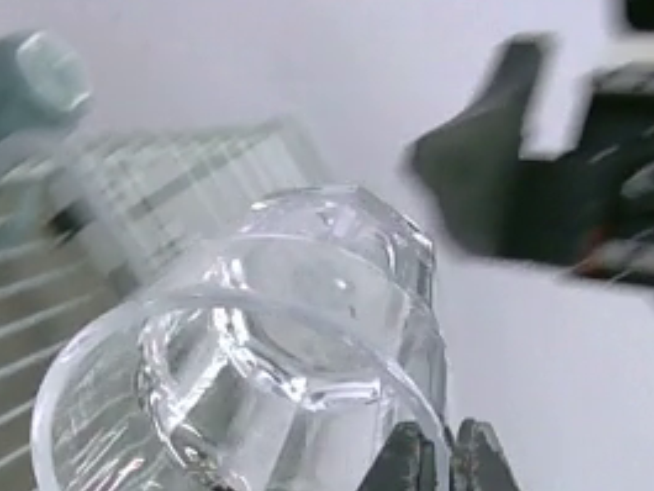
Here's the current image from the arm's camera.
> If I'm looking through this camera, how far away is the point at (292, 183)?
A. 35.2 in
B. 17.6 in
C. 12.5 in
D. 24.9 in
D. 24.9 in
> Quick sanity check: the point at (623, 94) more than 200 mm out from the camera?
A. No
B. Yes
B. Yes
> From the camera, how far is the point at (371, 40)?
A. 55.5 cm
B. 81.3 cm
B. 81.3 cm
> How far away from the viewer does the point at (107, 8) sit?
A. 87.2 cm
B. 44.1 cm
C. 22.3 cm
A. 87.2 cm
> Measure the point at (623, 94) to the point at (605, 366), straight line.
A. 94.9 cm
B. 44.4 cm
B. 44.4 cm
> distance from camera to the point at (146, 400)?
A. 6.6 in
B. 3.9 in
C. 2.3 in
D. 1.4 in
A. 6.6 in
